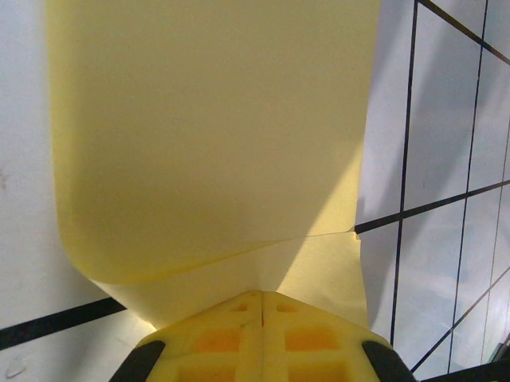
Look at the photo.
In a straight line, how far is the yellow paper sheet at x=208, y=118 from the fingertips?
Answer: Around 56 mm, I'd say.
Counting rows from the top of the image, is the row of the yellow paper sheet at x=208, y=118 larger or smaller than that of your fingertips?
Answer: The row number is smaller for the yellow paper sheet at x=208, y=118.
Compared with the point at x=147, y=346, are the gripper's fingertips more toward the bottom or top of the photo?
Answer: The gripper's fingertips are nearer the top of the photo than the point at x=147, y=346.
